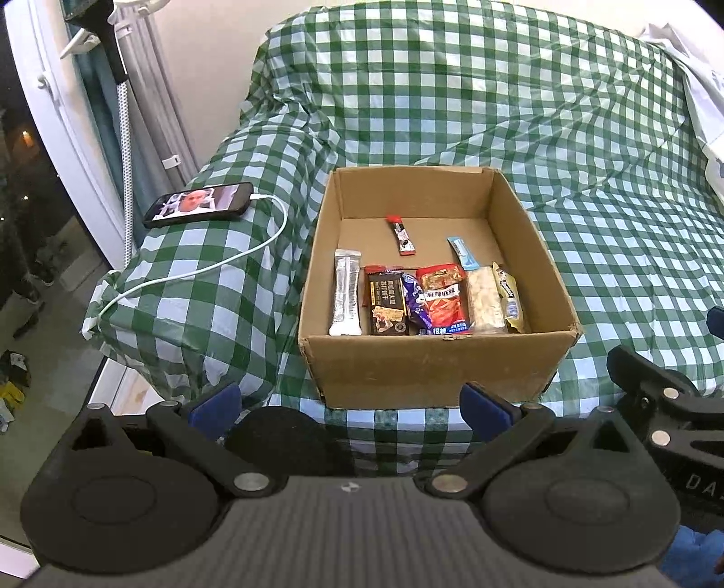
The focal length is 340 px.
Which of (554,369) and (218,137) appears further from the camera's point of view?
(218,137)

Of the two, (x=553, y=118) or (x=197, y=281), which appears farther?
(x=553, y=118)

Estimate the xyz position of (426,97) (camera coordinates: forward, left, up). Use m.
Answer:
(0.656, -0.171, 0.470)

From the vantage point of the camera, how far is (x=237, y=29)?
690 millimetres

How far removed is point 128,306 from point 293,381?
221 mm

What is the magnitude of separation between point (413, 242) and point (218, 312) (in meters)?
0.327

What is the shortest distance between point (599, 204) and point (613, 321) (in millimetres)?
360

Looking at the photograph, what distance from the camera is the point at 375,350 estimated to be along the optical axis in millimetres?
301

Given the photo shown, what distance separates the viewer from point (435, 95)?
0.650 metres

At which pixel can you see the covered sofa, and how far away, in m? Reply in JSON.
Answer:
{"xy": [588, 181], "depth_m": 0.625}

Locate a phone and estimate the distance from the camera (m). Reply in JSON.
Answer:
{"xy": [199, 206], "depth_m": 0.408}

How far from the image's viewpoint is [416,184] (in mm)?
526

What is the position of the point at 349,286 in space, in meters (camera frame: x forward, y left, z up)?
(0.456, 0.004, 0.022)

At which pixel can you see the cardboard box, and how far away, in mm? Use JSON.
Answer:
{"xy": [435, 376], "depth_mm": 326}

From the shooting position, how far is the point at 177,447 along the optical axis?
2.71 inches

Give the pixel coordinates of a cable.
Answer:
(195, 272)

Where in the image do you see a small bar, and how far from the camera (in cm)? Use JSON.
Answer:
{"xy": [401, 235], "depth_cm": 52.8}

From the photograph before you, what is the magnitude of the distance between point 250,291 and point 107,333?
0.182 metres

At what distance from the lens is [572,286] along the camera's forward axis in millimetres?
464

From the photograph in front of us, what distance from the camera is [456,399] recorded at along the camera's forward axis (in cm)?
35.8

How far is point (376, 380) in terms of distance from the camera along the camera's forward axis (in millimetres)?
337

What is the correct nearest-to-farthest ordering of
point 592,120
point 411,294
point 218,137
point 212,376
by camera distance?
1. point 212,376
2. point 411,294
3. point 592,120
4. point 218,137
